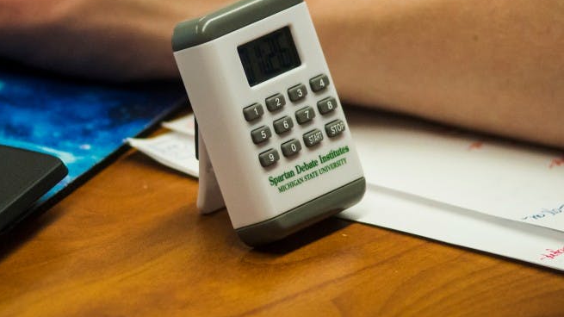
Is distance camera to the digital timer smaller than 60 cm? Yes.
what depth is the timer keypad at 38.3 cm.
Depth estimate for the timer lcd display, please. 38.0 cm.
